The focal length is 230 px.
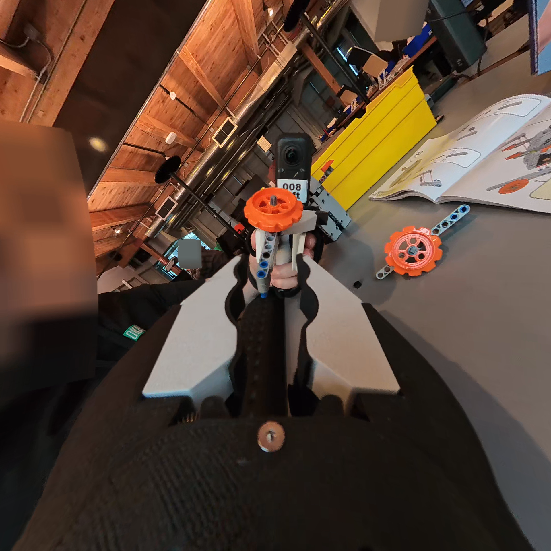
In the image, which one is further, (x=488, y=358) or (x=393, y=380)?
(x=488, y=358)

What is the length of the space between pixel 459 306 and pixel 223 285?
14.6cm

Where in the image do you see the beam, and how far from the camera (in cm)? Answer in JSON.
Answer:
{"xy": [265, 253], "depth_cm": 15.6}

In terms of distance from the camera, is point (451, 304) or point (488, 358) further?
point (451, 304)

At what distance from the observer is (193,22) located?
7.110 feet

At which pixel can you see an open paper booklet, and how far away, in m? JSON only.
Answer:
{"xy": [462, 167], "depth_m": 0.235}

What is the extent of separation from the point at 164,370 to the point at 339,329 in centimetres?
5.8

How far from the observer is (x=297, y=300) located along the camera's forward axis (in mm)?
344

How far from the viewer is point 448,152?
25.6cm

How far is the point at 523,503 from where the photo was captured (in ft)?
0.26

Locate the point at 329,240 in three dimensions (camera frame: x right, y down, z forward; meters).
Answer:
(0.094, -0.061, 0.403)

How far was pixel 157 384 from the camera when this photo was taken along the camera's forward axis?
0.07m

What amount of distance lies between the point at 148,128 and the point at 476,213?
16.560ft

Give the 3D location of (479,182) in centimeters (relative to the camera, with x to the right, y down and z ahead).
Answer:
(17.3, -7.9, 19.6)

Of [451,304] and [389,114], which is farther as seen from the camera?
[389,114]

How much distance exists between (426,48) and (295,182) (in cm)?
265.9

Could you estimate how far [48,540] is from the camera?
0.132ft

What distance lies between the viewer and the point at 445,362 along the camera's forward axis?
0.13m

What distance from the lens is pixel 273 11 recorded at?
486.6 centimetres
